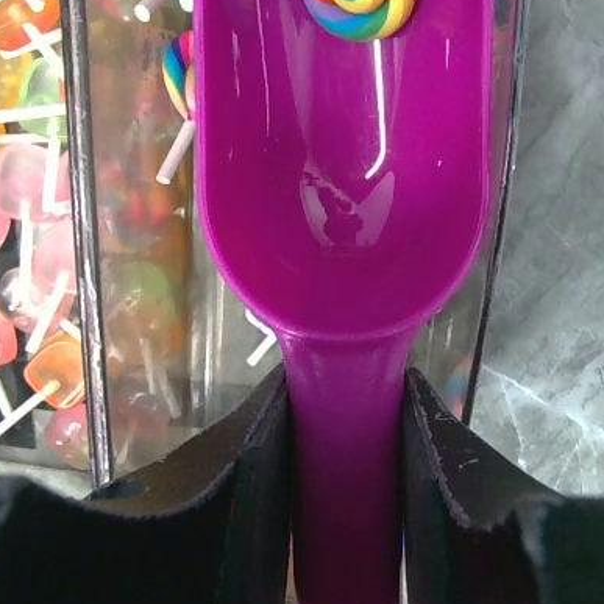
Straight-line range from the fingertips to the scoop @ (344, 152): 5.5 cm.
